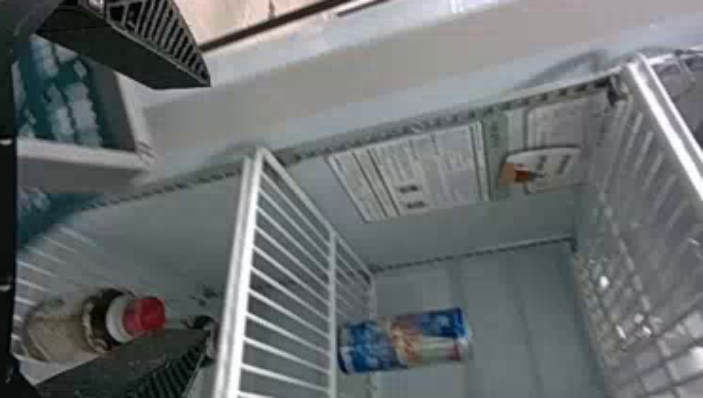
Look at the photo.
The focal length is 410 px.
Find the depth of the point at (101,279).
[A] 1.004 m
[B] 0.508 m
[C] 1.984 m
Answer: B
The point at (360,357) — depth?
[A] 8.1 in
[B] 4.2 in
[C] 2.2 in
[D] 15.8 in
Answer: D
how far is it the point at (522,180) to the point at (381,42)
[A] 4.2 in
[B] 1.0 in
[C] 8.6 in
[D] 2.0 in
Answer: C
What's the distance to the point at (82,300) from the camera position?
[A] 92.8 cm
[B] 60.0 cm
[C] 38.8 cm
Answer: C
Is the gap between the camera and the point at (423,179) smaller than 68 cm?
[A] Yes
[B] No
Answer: A
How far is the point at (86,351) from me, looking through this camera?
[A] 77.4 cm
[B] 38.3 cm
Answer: B
